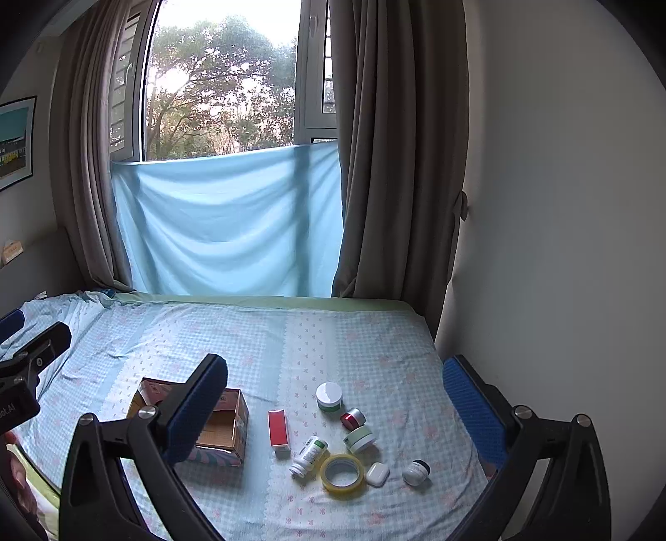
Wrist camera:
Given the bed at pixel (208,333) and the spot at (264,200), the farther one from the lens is the spot at (264,200).
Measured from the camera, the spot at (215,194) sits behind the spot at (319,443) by 53.6cm.
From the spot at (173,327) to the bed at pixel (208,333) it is 17.2cm.
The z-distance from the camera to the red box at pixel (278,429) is 52.5cm.
